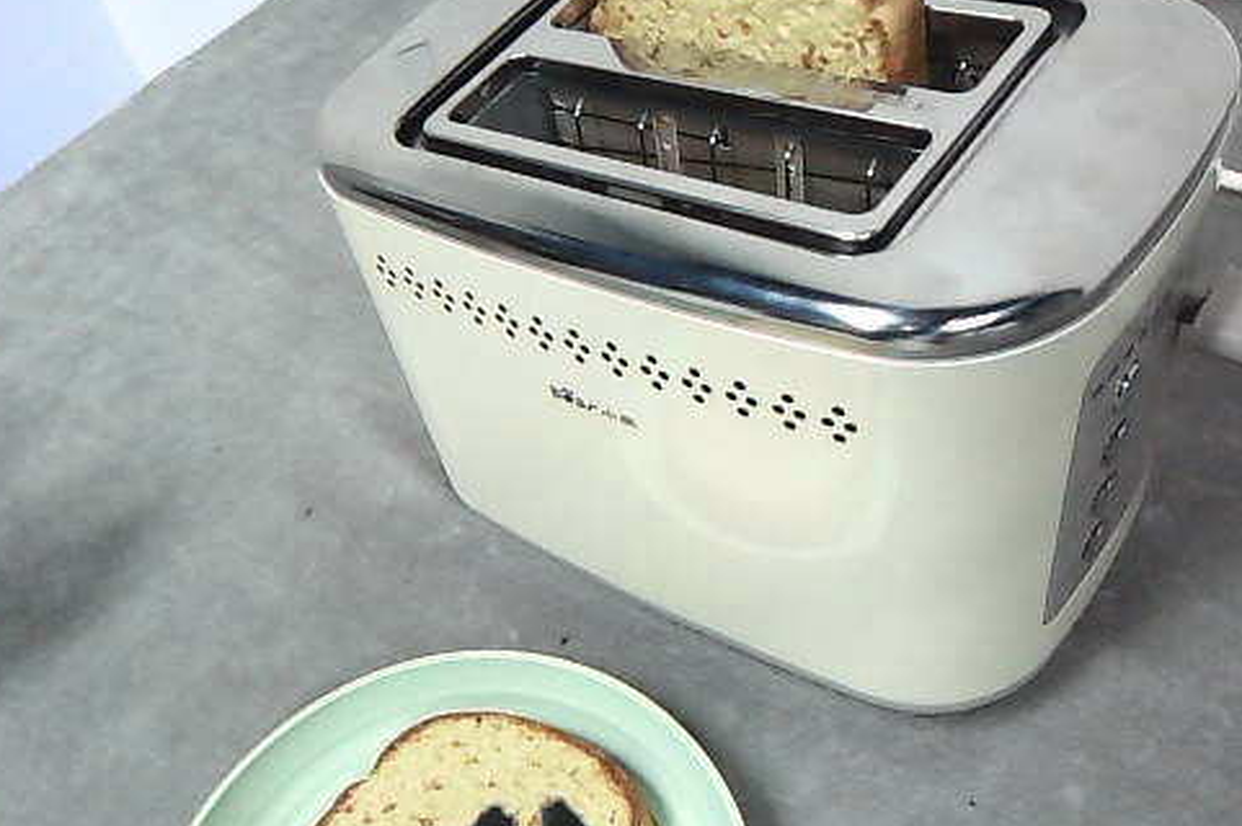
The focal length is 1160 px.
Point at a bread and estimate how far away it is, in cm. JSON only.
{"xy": [837, 9], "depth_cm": 32.0}
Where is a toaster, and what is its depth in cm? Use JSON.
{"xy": [796, 349], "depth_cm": 27.7}
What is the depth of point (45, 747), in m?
0.477
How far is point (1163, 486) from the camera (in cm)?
42.9
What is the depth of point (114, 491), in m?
0.567
